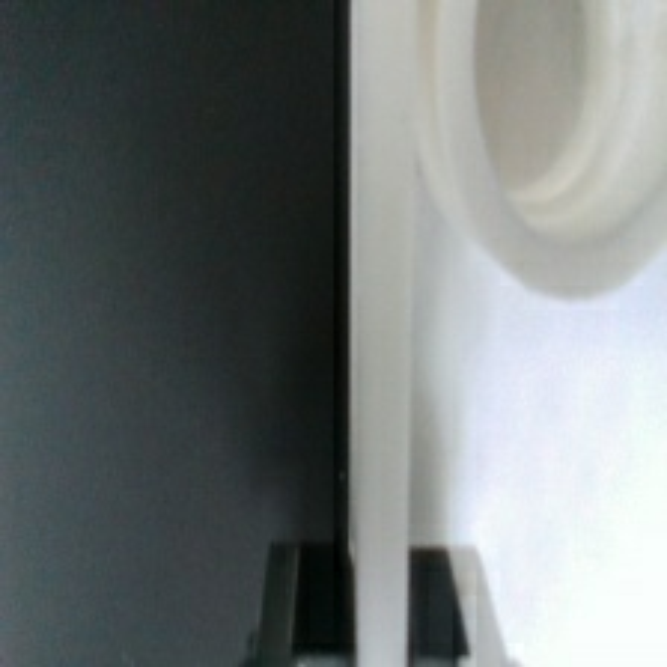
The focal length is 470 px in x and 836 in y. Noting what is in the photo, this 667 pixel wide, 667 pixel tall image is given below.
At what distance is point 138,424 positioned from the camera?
0.103 meters

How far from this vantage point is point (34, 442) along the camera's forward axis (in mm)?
103

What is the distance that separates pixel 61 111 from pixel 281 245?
1.84 inches

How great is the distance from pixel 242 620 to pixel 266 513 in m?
0.016

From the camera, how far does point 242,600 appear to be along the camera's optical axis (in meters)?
0.109

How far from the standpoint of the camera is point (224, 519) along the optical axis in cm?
10.6

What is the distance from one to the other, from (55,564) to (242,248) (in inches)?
2.35

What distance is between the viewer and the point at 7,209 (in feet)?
0.319

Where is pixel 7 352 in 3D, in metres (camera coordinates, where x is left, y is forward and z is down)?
(0.071, 0.100, 0.003)

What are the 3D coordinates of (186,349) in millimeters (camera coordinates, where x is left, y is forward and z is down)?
(33, 101, 3)

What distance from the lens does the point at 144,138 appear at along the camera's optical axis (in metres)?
0.096

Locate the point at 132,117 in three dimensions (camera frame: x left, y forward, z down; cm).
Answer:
(4.2, 9.6, -2.4)

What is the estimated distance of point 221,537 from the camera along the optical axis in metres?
0.107

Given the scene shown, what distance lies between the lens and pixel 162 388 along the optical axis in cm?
10.2

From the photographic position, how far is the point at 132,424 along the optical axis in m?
0.103

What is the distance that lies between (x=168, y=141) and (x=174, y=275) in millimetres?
16

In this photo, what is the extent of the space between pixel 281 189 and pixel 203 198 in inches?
0.63
